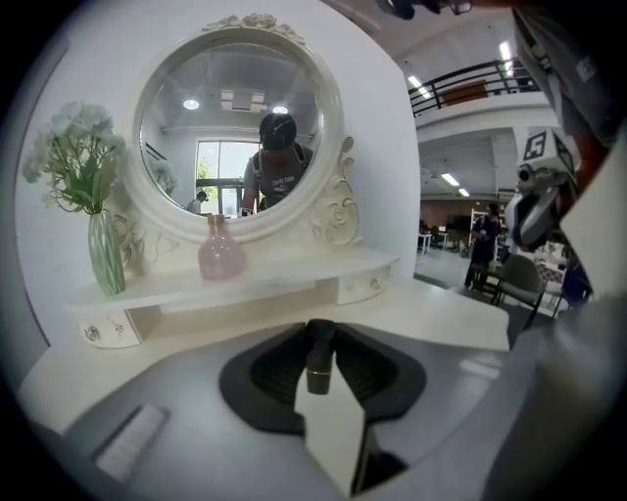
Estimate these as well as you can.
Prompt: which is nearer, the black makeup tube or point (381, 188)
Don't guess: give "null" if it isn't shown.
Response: the black makeup tube

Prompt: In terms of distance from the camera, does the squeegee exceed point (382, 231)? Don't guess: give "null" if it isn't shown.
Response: null

